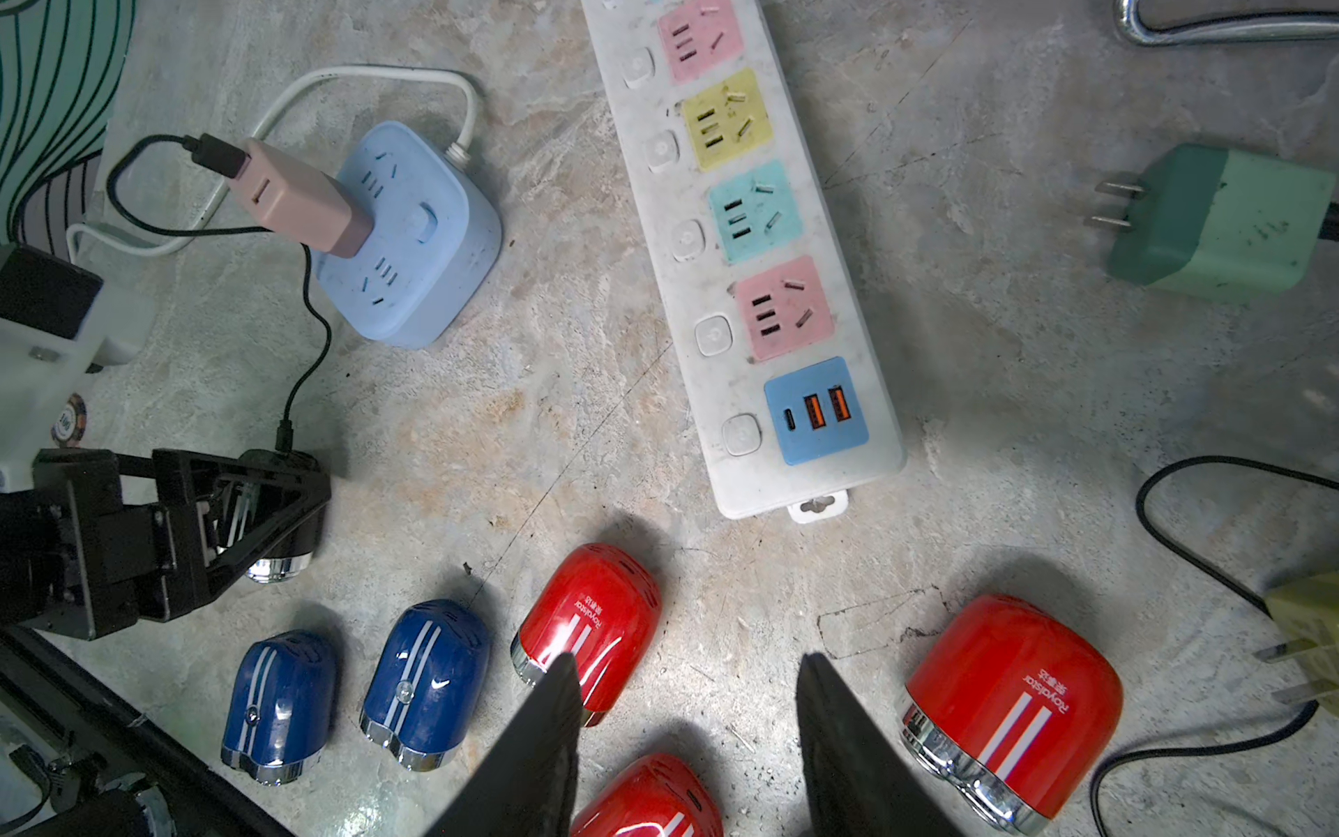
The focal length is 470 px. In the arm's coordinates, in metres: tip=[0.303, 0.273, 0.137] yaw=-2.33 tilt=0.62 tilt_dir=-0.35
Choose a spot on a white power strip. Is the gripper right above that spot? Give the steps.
White power strip: at (761, 291)
Going straight down, the gripper lands at: (759, 559)
Error right in the image ≈ 0.006 m
Error up in the image ≈ 0.109 m
Image right, in the arm's axes = (cos(yaw), sin(yaw)) = (cos(-2.33), sin(-2.33)) = (-0.688, -0.725)
Image up, in the arm's axes = (-sin(yaw), cos(yaw)) = (0.725, -0.688)
Move = error right * image right + error up * image up = 0.006 * (-0.688, -0.725) + 0.109 * (0.725, -0.688) = (0.075, -0.079) m
New position = tip + move = (0.303, 0.273) + (0.075, -0.079) = (0.378, 0.194) m
Length of the move = sqrt(0.075^2 + (-0.079)^2) = 0.109 m
Lined up (within 0.02 m)? 0.109 >= 0.02, so no
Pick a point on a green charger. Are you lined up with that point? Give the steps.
Green charger: at (1218, 224)
Going straight down, the gripper lands at: (759, 559)
Error right in the image ≈ 0.163 m
Error up in the image ≈ 0.119 m
Image right, in the arm's axes = (cos(yaw), sin(yaw)) = (cos(-2.33), sin(-2.33)) = (-0.688, -0.725)
Image up, in the arm's axes = (-sin(yaw), cos(yaw)) = (0.725, -0.688)
Move = error right * image right + error up * image up = 0.163 * (-0.688, -0.725) + 0.119 * (0.725, -0.688) = (-0.026, -0.200) m
New position = tip + move = (0.303, 0.273) + (-0.026, -0.200) = (0.277, 0.073) m
Length of the move = sqrt((-0.026)^2 + (-0.200)^2) = 0.202 m
Lined up (within 0.02 m)? 0.202 >= 0.02, so no
